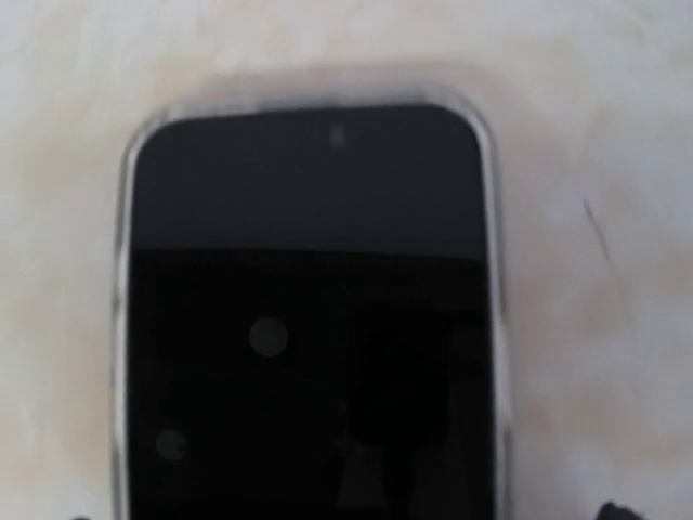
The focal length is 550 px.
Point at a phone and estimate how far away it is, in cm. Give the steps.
Pixel: (309, 316)
Edge pixels: (116, 303), (499, 303)
Apparent span = 499 - 116 = 383 px
Physical span ~ 7.7 cm
Distance from the camera = focal length * physical span / apparent span = 550 * 7.7 / 383 = 11.1 cm
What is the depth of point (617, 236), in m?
0.110
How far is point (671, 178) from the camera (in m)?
0.111
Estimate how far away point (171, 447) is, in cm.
10.2
